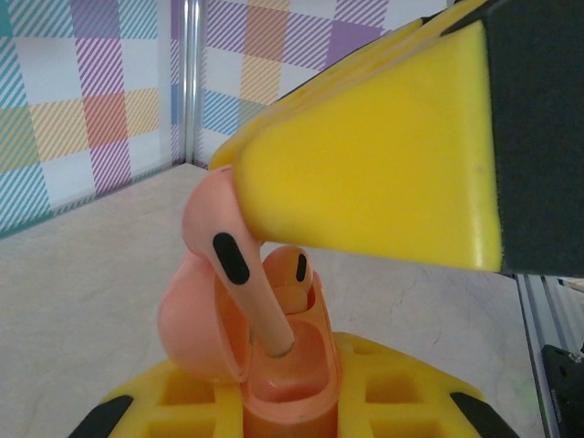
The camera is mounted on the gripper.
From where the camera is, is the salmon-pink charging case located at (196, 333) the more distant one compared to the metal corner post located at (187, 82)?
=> No
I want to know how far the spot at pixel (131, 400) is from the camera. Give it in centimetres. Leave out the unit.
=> 6.0
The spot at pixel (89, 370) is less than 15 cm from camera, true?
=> No
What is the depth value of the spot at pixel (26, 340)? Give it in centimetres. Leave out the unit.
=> 37.0
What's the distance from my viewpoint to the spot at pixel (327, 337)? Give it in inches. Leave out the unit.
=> 3.1
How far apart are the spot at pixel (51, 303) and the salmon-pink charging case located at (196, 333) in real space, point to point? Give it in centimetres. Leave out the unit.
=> 45.1
